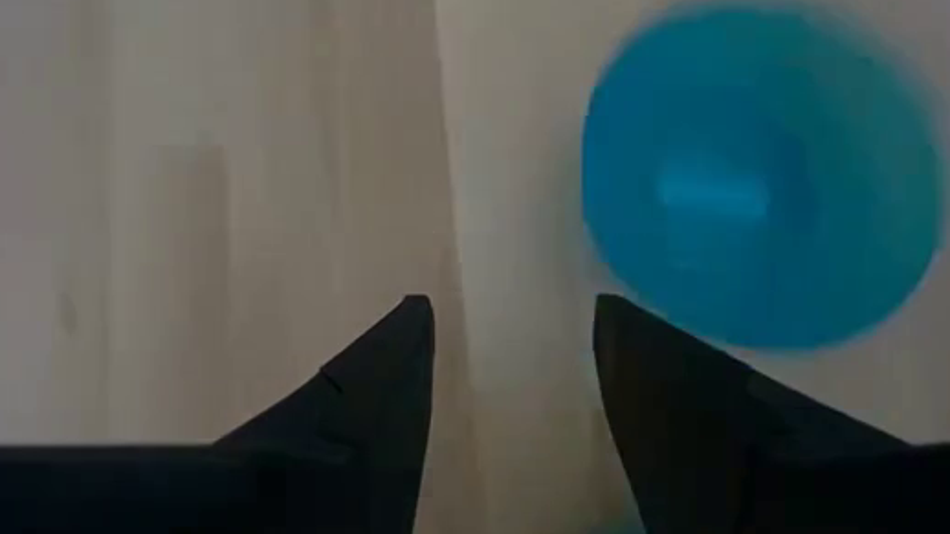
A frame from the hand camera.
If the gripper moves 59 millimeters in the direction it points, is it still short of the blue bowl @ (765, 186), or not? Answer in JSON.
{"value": true}
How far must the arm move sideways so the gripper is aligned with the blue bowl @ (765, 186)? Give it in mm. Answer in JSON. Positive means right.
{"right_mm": 107}
